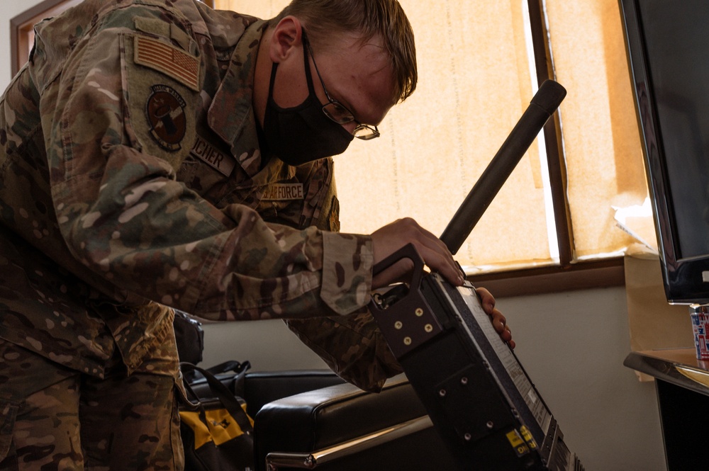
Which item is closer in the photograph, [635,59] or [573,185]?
[635,59]

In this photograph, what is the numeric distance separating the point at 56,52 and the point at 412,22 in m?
1.36

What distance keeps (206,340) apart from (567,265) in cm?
133

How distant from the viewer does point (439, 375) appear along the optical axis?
552 millimetres

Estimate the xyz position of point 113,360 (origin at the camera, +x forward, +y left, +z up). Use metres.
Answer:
(0.84, 0.35, -0.18)

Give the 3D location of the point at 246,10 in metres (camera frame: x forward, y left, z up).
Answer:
(2.24, 0.41, 0.86)

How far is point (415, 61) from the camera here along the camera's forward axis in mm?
931

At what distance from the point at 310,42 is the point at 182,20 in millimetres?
196

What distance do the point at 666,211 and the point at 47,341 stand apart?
1.01 meters

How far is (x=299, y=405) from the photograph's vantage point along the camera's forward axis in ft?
3.30

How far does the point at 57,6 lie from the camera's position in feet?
9.11

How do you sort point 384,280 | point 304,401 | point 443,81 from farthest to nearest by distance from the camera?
point 443,81, point 304,401, point 384,280

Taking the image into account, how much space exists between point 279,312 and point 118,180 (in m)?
0.19

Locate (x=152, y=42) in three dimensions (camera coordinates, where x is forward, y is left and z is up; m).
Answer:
(0.64, 0.22, 0.21)

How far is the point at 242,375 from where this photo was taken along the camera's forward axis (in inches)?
68.7

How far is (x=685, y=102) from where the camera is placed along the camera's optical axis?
3.32 ft

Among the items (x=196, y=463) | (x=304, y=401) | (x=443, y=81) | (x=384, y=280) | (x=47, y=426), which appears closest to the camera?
(x=384, y=280)

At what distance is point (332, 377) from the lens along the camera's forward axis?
1.58 metres

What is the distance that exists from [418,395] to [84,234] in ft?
1.13

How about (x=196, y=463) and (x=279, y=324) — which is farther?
(x=279, y=324)

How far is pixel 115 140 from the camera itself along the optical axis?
56 cm

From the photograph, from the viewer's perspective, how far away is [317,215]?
108cm

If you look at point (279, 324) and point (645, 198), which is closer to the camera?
point (645, 198)
